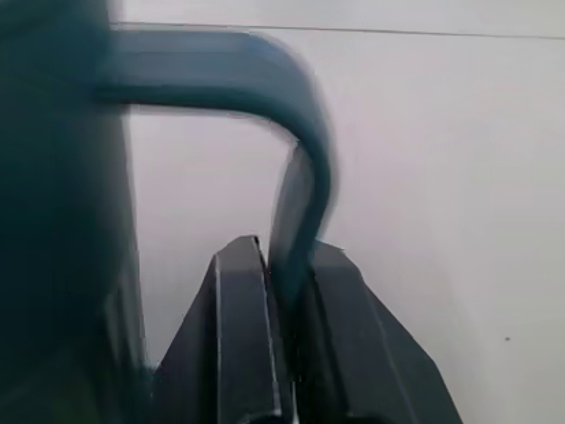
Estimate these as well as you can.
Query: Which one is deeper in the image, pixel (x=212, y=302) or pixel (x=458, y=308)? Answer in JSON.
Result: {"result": "pixel (x=458, y=308)"}
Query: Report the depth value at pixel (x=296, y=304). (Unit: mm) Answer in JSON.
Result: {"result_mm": 74}
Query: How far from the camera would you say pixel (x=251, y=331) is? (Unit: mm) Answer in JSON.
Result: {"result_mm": 65}
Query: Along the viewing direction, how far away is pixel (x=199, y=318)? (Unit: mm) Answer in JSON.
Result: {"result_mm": 69}
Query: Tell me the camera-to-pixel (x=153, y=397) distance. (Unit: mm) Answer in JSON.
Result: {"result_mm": 61}
